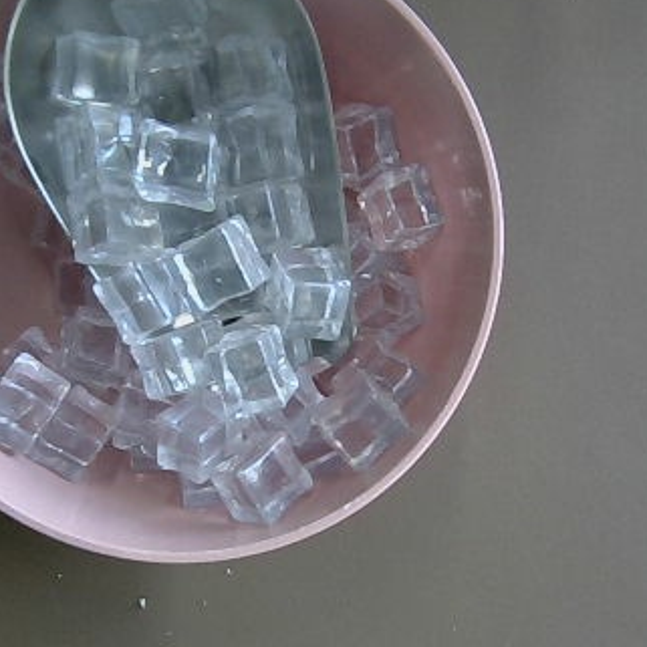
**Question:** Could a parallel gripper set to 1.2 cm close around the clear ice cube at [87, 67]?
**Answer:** No

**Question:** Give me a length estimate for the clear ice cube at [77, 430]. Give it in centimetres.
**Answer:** 2.8 cm

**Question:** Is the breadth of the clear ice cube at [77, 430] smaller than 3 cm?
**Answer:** Yes

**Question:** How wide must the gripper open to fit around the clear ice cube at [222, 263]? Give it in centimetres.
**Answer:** 2.5 cm

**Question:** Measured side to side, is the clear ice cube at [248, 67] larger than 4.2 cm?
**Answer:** No

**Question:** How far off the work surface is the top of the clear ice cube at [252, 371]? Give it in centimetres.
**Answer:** 9.0 cm

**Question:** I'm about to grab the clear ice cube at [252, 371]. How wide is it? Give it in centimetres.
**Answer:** 2.5 cm

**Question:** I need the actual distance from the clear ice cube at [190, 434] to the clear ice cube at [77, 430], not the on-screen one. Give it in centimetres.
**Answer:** 4.4 cm

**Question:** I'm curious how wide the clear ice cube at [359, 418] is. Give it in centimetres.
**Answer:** 2.5 cm

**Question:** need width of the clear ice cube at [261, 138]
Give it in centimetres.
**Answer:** 2.3 cm

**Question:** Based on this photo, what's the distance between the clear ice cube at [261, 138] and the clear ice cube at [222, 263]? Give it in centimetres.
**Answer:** 4.2 cm

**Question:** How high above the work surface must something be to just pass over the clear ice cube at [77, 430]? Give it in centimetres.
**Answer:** 6.5 cm

